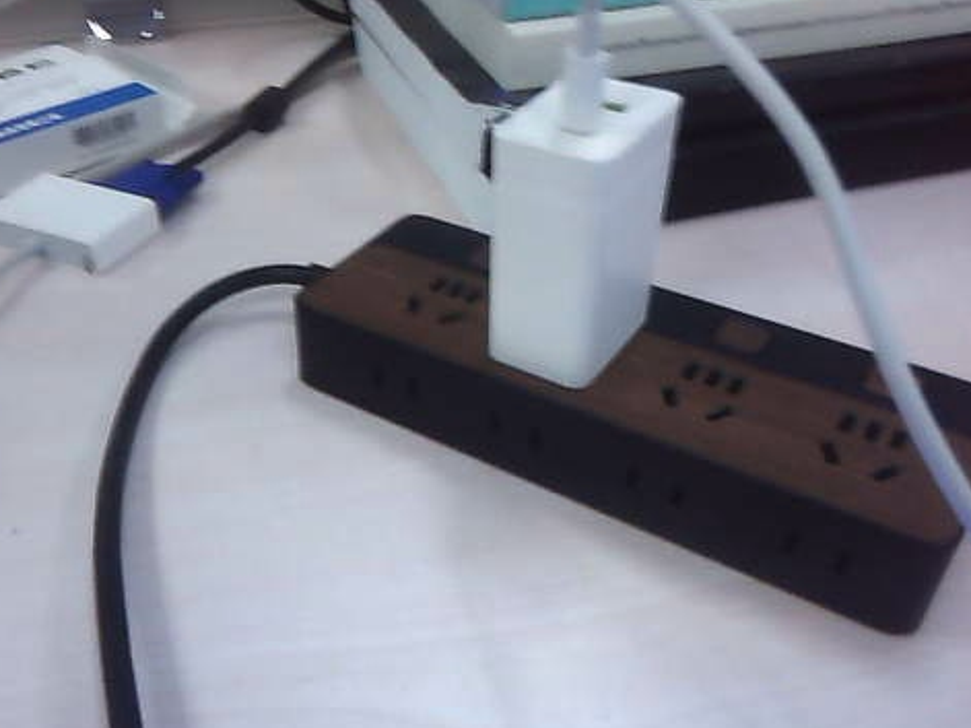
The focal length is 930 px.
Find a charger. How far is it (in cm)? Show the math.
Position in the image: (582, 227)
Edge pixels: (544, 377), (598, 55)
Size in pixels = √((598 − 544)² + (377 − 55)²) = 326 px
Real size ≈ 8.4 cm
Depth = focal length × real size ÷ size in pixels = 930 × 8.4 ÷ 326 = 24.0 cm
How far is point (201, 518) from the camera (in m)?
0.269
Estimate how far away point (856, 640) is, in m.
0.234
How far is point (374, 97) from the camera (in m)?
0.497
